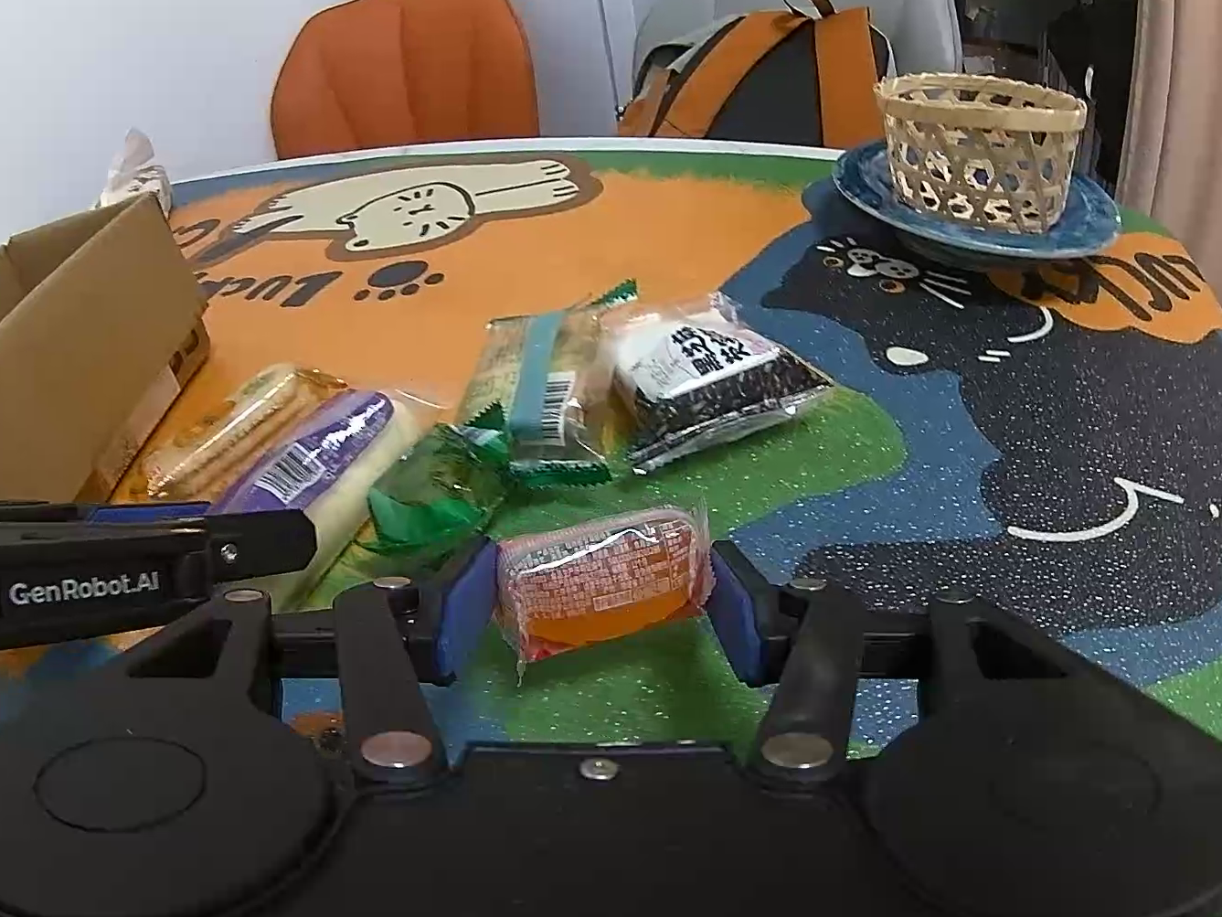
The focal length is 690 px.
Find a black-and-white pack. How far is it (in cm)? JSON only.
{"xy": [716, 372], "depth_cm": 21.3}
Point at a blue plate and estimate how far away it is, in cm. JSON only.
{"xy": [1090, 215], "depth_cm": 27.6}
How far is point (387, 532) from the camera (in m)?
0.19
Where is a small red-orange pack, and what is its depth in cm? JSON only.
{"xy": [601, 585], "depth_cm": 13.5}
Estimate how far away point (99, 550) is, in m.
0.10
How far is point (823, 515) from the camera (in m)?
0.20
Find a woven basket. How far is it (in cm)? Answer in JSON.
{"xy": [982, 152], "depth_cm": 25.8}
